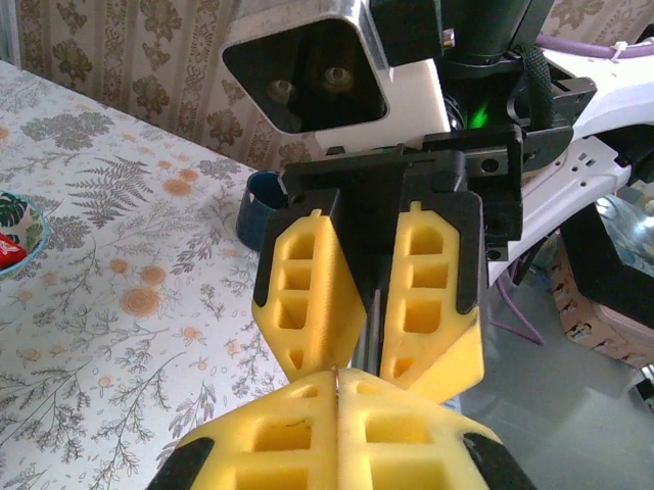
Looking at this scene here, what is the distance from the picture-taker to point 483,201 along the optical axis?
0.155 m

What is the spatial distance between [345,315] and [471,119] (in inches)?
5.87

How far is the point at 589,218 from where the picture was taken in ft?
2.364

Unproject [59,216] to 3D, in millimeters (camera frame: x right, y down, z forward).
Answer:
(-325, -35, 474)

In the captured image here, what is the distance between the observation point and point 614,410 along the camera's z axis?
2.036 feet

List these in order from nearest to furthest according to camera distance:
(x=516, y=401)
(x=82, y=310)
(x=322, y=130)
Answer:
1. (x=322, y=130)
2. (x=82, y=310)
3. (x=516, y=401)

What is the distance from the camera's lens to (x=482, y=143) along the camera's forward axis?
0.483ft

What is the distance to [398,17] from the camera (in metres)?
0.106

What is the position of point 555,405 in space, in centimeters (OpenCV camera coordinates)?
(32.9, 23.4, 57.6)

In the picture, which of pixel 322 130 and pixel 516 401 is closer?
pixel 322 130

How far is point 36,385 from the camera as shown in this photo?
340 millimetres

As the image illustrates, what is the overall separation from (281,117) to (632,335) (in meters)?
0.779

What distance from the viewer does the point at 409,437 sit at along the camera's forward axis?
0.226 feet

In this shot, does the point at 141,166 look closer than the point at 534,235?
No

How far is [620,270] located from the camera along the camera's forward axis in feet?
2.017

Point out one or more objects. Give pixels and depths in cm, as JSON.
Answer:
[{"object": "dark blue cup", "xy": [257, 204], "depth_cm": 51.1}, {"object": "patterned bowl", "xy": [15, 232], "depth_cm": 40.8}, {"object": "key", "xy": [335, 375], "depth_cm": 8.8}]

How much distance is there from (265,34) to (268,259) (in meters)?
0.071

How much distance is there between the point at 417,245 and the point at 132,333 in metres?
0.374
